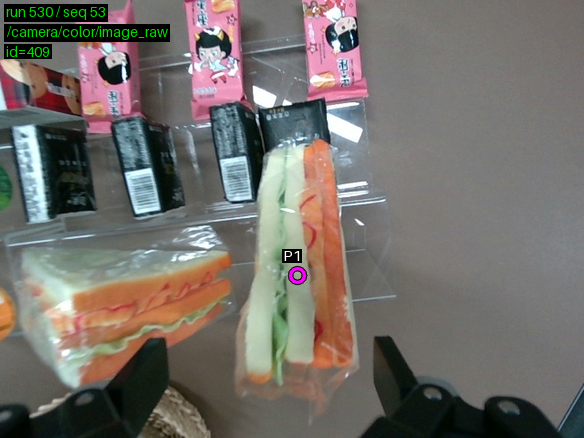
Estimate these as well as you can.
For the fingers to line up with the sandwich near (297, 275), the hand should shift 11 millimeters right.
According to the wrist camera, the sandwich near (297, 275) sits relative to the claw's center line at 21 millimeters up.
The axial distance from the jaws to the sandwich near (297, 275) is 29 millimeters.
